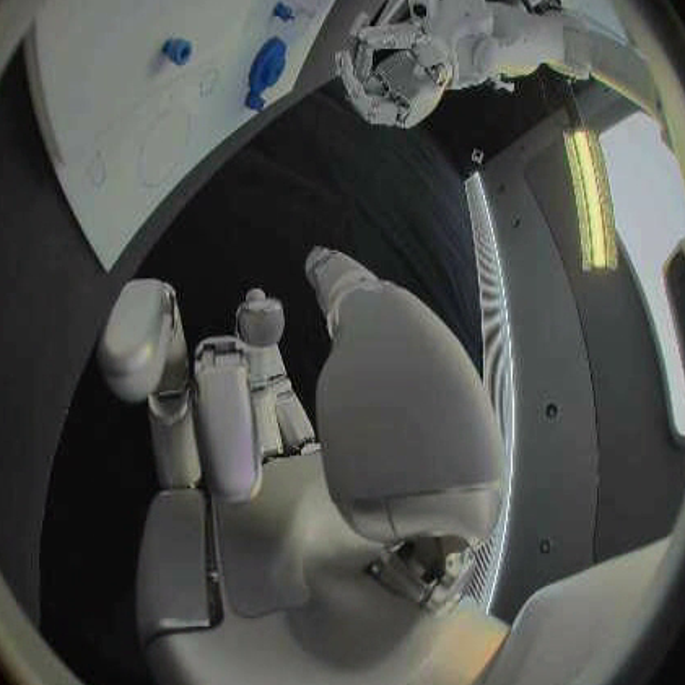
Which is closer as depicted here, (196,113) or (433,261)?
(196,113)

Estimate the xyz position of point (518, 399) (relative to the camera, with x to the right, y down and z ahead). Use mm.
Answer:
(1374, 372, 1402)

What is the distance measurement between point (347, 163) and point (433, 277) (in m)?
0.76

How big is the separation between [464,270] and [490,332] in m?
0.52

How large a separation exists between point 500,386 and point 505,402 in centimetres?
12.3

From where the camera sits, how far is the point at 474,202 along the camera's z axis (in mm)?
2335

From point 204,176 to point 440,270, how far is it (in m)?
1.45

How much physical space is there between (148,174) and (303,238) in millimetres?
614

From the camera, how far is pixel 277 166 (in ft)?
2.21

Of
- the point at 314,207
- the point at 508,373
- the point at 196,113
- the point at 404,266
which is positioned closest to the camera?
the point at 196,113

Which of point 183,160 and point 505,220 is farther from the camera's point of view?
point 505,220

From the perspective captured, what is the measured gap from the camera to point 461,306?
1.55 meters

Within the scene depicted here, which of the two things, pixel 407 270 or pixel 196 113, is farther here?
pixel 407 270

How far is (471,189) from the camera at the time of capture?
95.74 inches

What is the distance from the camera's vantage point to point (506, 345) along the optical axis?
5.328 ft

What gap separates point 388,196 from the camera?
3.657ft

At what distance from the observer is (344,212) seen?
864 millimetres

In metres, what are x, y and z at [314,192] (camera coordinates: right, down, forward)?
(-0.103, -0.469, 0.774)

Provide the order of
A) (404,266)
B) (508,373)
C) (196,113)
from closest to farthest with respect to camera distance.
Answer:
(196,113) < (404,266) < (508,373)

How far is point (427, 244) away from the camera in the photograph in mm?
1322

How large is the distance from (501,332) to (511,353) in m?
0.19

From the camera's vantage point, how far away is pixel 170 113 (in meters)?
0.10

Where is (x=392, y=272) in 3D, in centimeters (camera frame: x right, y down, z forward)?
(24.4, -26.6, 101.8)
